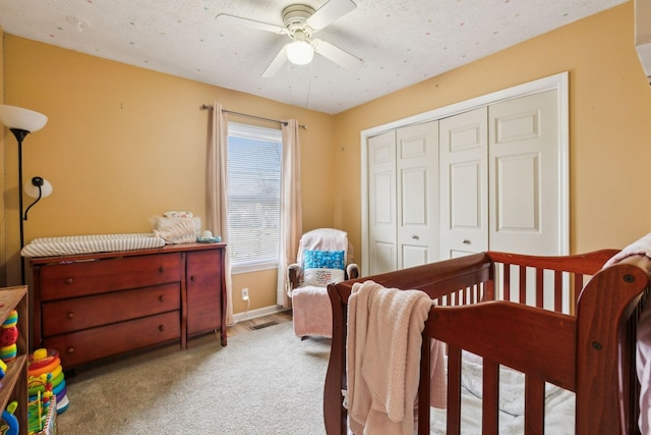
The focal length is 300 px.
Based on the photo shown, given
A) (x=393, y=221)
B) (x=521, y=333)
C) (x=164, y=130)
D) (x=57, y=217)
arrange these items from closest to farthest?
1. (x=521, y=333)
2. (x=57, y=217)
3. (x=164, y=130)
4. (x=393, y=221)

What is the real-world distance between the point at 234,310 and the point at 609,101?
11.1ft

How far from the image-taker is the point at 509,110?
2.25m

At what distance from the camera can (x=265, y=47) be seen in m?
2.20

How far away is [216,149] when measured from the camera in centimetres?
281

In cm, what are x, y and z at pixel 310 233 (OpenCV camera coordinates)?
(-16, 18, 320)

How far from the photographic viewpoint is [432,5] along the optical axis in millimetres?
1752

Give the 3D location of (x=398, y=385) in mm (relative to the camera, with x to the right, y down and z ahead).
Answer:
(186, 429, 759)

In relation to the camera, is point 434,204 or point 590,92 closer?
point 590,92

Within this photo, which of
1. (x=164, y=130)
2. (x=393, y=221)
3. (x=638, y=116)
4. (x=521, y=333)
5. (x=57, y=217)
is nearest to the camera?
(x=521, y=333)

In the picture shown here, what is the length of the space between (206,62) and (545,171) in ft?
8.86

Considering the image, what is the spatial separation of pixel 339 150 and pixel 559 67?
2245 mm

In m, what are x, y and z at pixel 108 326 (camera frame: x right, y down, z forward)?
(-1.48, 0.74, 2.02)

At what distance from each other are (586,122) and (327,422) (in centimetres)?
228

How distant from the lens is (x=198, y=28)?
6.43 feet

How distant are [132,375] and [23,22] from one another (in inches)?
95.2

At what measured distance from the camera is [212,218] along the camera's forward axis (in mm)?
2834

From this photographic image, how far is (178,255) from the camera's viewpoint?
7.53 feet

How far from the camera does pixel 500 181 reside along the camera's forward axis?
90.7 inches

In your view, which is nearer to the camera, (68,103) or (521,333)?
(521,333)

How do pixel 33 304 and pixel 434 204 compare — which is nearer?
pixel 33 304

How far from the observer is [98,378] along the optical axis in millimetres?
2020

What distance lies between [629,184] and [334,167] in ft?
8.85
